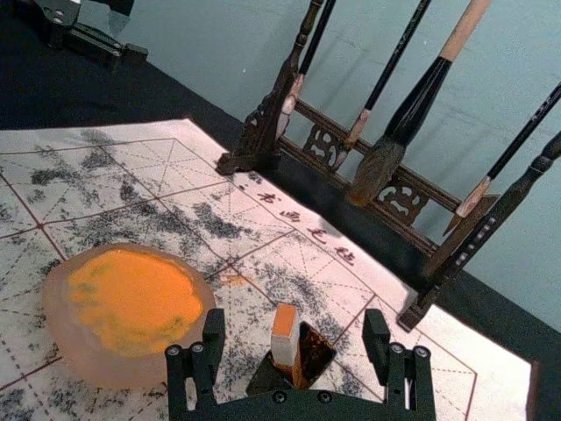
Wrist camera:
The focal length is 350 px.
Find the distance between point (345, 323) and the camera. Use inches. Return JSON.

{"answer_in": 10.8}

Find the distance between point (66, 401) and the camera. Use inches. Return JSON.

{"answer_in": 6.5}

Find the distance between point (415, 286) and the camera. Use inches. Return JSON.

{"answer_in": 14.0}

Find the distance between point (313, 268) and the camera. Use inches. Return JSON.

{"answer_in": 12.4}

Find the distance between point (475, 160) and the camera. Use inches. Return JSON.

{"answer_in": 15.6}

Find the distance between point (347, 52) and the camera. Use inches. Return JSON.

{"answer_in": 17.7}

